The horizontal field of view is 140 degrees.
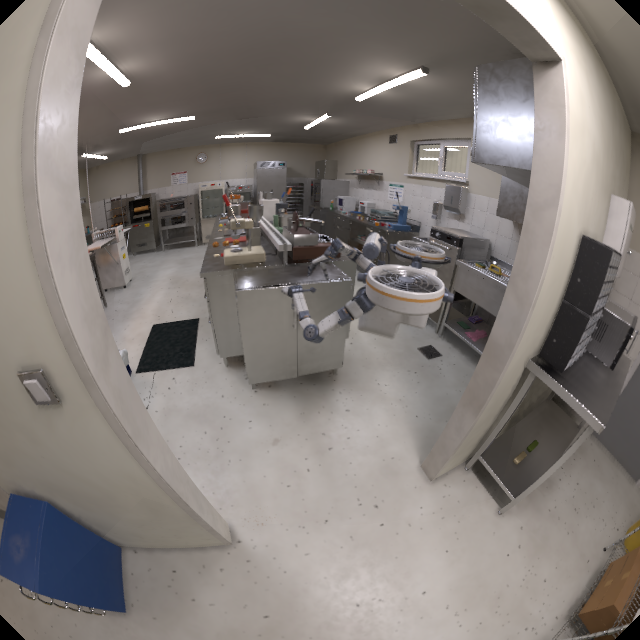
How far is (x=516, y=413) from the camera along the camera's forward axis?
1353 millimetres

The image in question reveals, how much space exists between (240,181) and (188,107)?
3.892m

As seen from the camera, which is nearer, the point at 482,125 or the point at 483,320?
the point at 482,125

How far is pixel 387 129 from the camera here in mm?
3657

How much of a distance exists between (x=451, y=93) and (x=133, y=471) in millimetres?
3304

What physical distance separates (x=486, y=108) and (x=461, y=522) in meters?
2.056

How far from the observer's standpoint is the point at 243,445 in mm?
1508

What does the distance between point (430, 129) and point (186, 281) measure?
4.383 meters

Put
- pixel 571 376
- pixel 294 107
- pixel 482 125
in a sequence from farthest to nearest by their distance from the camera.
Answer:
1. pixel 294 107
2. pixel 571 376
3. pixel 482 125

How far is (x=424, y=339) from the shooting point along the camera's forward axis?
2.681 metres

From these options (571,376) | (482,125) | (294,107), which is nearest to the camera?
(482,125)

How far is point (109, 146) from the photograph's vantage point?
2.952 metres

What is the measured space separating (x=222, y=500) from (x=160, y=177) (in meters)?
7.094

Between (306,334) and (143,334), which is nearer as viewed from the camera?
(306,334)

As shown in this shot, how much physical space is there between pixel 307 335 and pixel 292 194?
6486 mm

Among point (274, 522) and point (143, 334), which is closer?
point (274, 522)

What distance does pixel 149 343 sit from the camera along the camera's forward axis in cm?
235.5

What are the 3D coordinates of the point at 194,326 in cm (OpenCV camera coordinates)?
(-139.7, 7.2, 269.3)

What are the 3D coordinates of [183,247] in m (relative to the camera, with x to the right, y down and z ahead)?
(-3.428, -1.820, 5.804)

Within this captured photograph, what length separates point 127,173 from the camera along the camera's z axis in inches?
186.17

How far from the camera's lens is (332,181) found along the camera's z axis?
17.110 feet

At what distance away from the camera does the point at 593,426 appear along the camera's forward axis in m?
0.574

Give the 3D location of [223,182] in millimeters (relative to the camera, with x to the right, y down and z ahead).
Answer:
(-2288, -3260, 5343)
